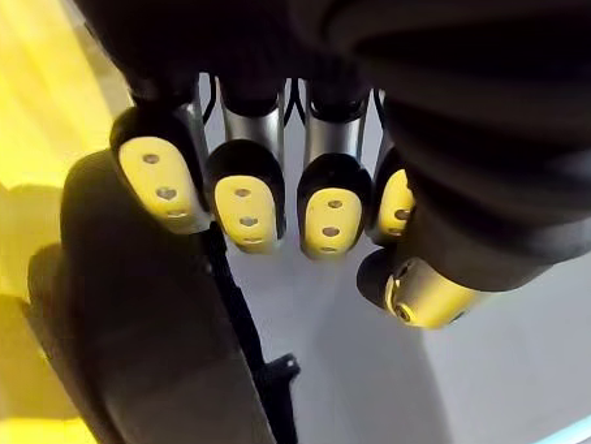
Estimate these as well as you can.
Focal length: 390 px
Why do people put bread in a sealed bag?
A sealed bag keeps bread from drying out too quickly.
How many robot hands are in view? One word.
One
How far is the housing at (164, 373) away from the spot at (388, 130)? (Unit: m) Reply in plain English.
It's about 0.10 metres.
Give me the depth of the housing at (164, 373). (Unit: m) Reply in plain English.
Close to 0.13 metres.
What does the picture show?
A dark robotic hand with yellow-padded fingertips hangs over a pale surface, with a dark object on the left and bright yellow at the left edge.
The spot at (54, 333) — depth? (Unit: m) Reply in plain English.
Roughly 0.14 metres from the viewpoint.
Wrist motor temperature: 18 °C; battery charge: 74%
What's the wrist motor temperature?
18 °C
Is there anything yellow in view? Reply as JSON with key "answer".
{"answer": "yes"}
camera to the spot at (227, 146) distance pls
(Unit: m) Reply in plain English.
Maybe 0.11 metres.
